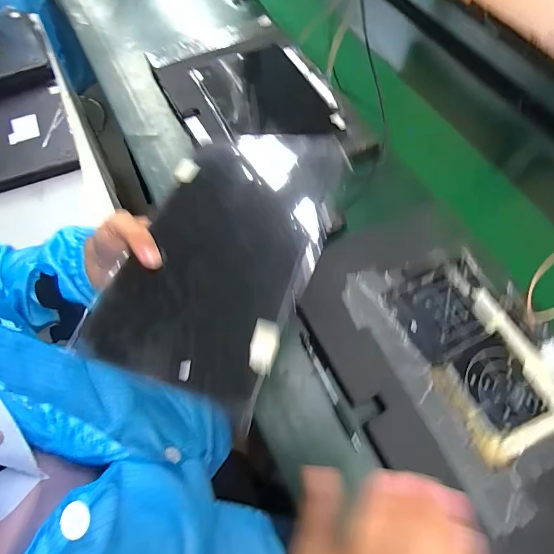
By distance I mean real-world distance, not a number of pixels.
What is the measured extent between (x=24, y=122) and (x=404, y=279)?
777 mm

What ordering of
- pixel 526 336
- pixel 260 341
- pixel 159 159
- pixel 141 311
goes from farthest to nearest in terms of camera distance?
pixel 159 159 → pixel 526 336 → pixel 141 311 → pixel 260 341

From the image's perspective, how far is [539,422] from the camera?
37.9 cm

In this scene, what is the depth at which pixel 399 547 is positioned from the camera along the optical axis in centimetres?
20.9

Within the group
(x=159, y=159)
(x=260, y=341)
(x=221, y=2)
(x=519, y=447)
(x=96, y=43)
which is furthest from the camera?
(x=221, y=2)

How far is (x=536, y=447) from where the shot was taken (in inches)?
14.58

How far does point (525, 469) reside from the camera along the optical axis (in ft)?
1.184

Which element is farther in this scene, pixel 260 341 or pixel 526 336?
pixel 526 336

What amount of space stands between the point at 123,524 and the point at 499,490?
344 millimetres

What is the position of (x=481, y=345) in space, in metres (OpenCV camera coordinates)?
(0.238, 0.079, 0.412)

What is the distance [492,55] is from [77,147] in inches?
32.78

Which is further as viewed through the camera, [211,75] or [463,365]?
[211,75]

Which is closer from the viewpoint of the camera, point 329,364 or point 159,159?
point 329,364

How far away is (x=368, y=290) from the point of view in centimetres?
43.9

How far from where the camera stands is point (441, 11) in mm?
758

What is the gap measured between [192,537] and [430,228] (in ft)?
1.593

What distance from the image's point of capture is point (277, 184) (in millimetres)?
699

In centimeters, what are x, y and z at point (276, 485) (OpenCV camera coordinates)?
(-0.2, 39.6, 67.7)

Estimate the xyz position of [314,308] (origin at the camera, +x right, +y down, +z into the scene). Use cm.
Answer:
(4.6, 3.8, 43.0)

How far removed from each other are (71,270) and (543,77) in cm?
82.4

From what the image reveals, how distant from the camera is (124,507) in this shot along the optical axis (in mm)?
298

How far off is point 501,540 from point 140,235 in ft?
1.414

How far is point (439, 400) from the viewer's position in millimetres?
384
